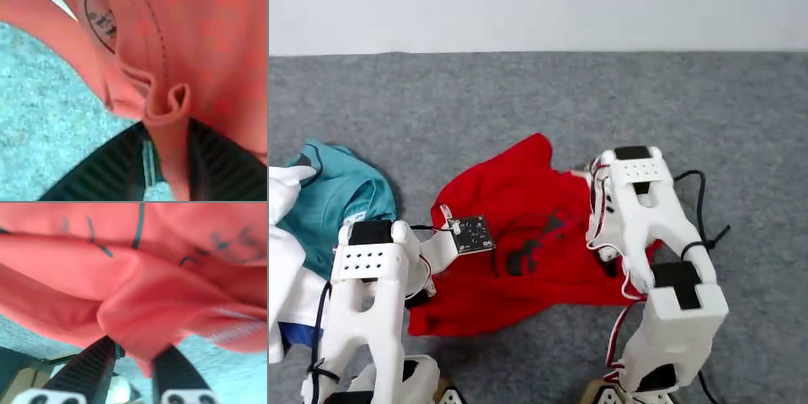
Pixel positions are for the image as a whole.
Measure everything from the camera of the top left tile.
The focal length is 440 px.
Q1. what is distance of the point at <28, 103> to the camera
I need it in inches.
A1. That's 7.0 inches.

Q2. distance from camera to the point at <214, 93> (inches)?
A2. 5.5 inches, roughly.

Q3. Work out how far the point at <45, 85> is from the point at <214, 93>. I need it in inches.
A3. 2.7 inches

Q4. dist the point at <51, 30> to the point at <111, 9> (inches)?
A4. About 1.0 inches.

Q5. distance camera the point at <161, 67>
I need it in inches.
A5. Somewhere near 5.4 inches.

Q6. What depth would a depth sensor at the camera report for the point at <51, 30> (inches)?
A6. Somewhere near 6.0 inches.

Q7. Find the depth of the point at <89, 172>. I need it in inches.
A7. I'd estimate 4.3 inches.

Q8. Depth estimate for the point at <45, 85>, please. I need it in inches.
A8. The camera is 6.9 inches from the point at <45, 85>.

